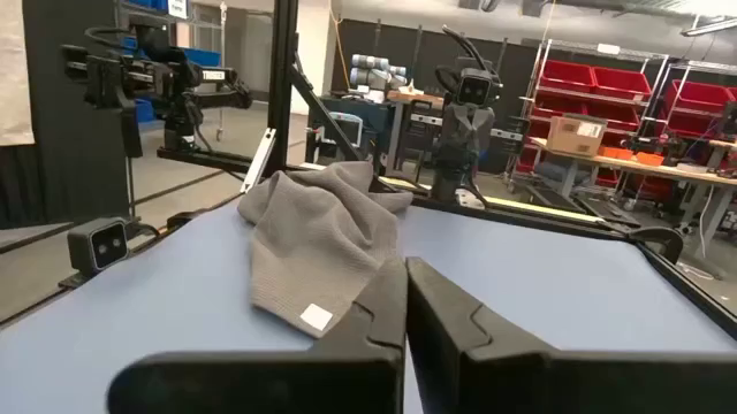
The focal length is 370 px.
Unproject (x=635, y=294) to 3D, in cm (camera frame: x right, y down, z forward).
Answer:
(36.9, 12.0, 51.5)

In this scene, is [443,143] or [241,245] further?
[443,143]

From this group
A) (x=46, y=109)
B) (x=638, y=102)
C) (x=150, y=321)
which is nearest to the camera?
(x=150, y=321)

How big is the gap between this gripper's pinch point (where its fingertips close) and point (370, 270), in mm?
346

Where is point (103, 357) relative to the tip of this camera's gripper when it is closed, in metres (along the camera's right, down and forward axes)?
(-0.217, 0.097, 0.177)

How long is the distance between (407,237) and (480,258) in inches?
4.57

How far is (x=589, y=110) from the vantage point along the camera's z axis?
3.77m

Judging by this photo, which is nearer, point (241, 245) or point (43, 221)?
point (241, 245)

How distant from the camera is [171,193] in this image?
277.5 cm

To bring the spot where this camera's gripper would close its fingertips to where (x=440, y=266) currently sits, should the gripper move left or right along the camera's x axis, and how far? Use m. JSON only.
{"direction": "right", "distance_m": 0.086}

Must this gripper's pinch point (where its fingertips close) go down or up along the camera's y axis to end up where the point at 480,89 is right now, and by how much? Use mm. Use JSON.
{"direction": "up", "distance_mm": 203}

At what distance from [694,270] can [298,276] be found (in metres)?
3.42

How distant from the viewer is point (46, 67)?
184.9cm

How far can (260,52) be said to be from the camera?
13.888ft

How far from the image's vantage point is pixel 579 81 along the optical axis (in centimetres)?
371.6

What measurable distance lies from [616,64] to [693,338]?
446.8 cm

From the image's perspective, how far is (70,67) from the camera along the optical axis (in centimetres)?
60.4

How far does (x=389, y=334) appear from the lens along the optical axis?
0.207 ft

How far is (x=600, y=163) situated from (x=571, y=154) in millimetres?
201

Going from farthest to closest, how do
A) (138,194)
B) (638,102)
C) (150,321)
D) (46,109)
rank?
(638,102) > (138,194) > (46,109) > (150,321)

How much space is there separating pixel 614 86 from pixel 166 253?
4446 mm

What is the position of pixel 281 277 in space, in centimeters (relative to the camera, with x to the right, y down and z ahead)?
(-9.6, 7.5, 40.5)

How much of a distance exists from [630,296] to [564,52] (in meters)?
4.22

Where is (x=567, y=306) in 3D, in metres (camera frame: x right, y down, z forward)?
(0.244, 0.121, 0.459)

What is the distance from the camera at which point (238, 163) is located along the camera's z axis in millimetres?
811

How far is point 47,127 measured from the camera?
193.2cm

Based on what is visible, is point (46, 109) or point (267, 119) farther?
point (46, 109)
